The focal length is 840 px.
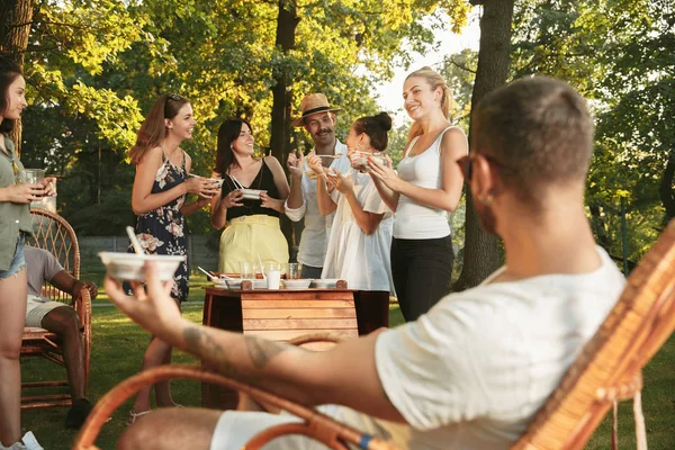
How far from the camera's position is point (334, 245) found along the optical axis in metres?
5.34

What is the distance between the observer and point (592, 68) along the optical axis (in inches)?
801

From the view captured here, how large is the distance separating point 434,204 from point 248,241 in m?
1.83

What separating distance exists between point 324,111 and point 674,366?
420 cm

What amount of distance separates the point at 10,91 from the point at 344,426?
10.3ft

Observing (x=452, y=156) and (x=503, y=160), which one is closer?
(x=503, y=160)

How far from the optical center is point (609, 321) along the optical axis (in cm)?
150

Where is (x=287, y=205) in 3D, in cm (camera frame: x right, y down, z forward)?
(-35, -14, 581)

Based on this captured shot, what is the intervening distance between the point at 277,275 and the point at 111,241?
25.7m

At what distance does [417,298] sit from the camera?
4.20 m

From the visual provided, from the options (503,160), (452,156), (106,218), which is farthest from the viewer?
(106,218)

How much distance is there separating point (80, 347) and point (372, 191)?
2.10 meters

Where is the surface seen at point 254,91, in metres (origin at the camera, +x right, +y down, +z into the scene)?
(-1.77, -2.85, 17.98)

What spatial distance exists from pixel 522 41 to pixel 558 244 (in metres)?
20.7

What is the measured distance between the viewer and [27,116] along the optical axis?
30.8 metres

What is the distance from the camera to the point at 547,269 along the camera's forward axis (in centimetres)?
161

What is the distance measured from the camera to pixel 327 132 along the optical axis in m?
6.03

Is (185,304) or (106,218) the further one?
(106,218)

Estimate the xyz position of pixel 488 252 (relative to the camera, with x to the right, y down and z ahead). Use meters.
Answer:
(2.20, 0.40, 12.20)

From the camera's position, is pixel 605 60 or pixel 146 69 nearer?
pixel 605 60

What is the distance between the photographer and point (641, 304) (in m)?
1.47

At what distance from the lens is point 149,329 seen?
1.79 m

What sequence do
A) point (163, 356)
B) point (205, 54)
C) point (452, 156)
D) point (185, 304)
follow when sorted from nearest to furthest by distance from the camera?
point (452, 156) < point (163, 356) < point (185, 304) < point (205, 54)
